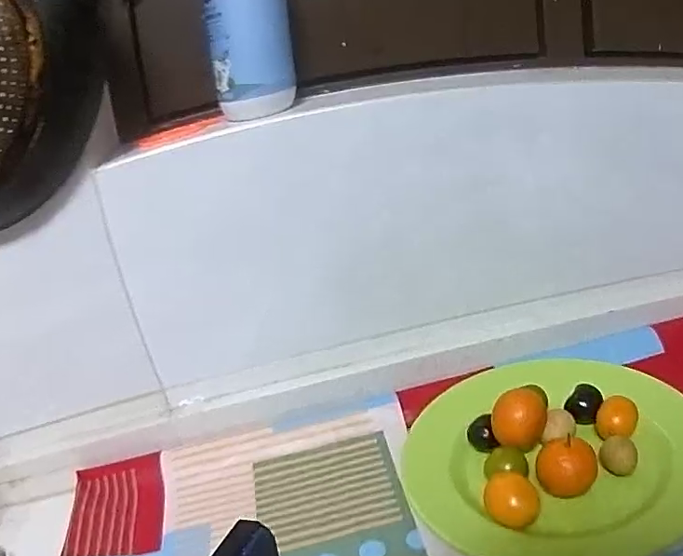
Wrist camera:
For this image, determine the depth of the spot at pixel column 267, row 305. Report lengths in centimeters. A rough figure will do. 43 centimeters
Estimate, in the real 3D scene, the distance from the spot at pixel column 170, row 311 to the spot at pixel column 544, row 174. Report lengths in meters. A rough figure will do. 0.30 meters
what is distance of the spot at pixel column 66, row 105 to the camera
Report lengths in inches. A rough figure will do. 13 inches
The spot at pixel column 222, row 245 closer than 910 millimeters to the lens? yes
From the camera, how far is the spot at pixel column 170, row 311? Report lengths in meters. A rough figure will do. 0.43 meters
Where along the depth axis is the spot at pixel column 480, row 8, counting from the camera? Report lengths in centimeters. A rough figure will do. 43 centimeters
